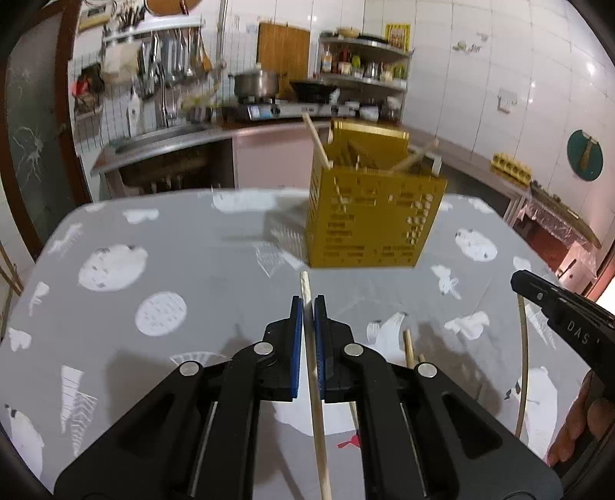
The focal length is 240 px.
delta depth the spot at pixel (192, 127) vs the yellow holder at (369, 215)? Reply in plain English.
With the yellow holder at (369, 215) set to zero depth, the spot at pixel (192, 127) sits at 72.4 centimetres.

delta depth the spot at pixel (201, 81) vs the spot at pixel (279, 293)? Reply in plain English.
With the spot at pixel (279, 293) set to zero depth, the spot at pixel (201, 81) sits at 78.9 centimetres.

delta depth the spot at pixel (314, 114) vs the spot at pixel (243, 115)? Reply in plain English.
With the spot at pixel (243, 115) set to zero depth, the spot at pixel (314, 114) sits at 19.1 centimetres.

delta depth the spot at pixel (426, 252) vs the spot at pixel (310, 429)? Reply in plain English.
With the spot at pixel (310, 429) set to zero depth, the spot at pixel (426, 252) sits at 18.9 centimetres.

